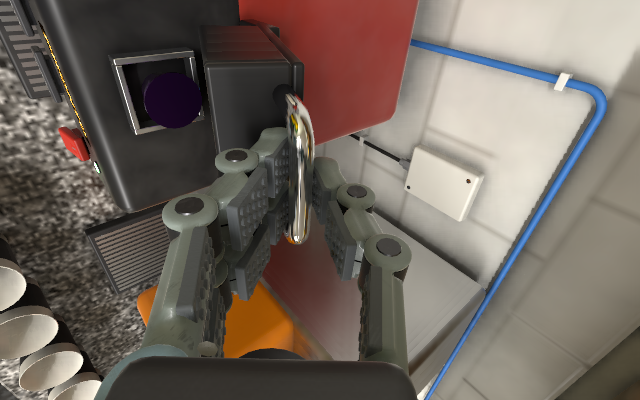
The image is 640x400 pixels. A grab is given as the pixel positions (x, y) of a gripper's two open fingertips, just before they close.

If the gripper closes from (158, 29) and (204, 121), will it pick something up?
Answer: No

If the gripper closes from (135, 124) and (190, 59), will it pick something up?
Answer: Yes

